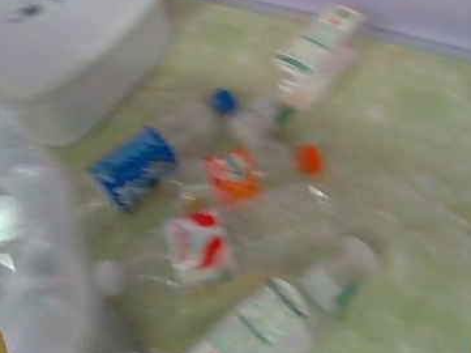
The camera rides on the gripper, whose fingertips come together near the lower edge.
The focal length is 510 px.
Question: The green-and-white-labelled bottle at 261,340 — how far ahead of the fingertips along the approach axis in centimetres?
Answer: 22.3 centimeters

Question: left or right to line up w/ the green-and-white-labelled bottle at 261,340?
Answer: right

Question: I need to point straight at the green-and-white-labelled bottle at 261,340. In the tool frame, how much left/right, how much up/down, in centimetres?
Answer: 2.2 centimeters to the right; 22.4 centimeters down

